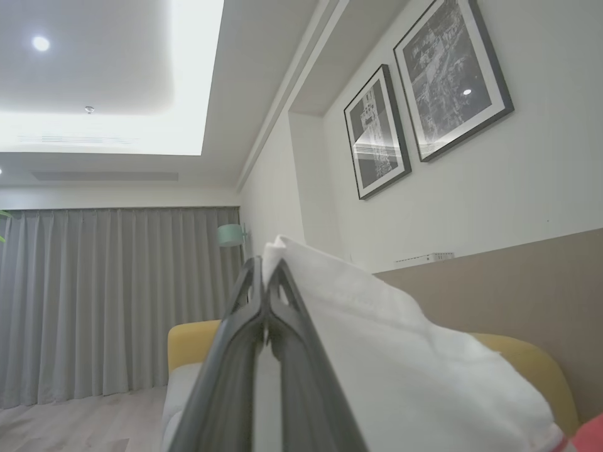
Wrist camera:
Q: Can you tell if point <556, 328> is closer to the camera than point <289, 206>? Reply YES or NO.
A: YES
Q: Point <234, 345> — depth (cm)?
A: 7
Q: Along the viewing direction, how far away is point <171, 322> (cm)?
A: 341
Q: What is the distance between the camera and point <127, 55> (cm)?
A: 198
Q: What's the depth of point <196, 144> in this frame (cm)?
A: 306
